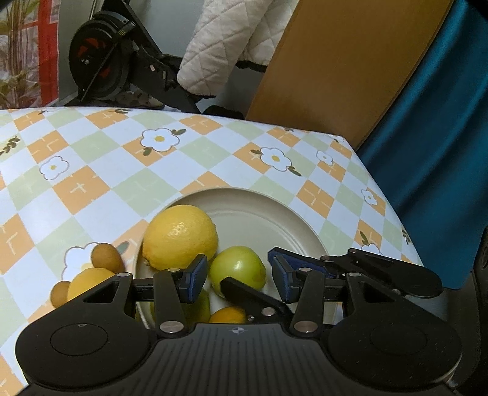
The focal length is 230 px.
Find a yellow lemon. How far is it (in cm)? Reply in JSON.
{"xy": [180, 233], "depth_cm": 16.8}
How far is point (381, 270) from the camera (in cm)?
13.9
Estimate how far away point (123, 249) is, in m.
0.197
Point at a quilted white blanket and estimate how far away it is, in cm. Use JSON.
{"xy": [232, 30], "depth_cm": 49.9}
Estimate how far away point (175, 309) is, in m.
0.072
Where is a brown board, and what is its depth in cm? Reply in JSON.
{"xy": [344, 58], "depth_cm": 39.7}
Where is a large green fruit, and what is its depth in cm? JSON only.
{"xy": [239, 263], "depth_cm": 17.2}
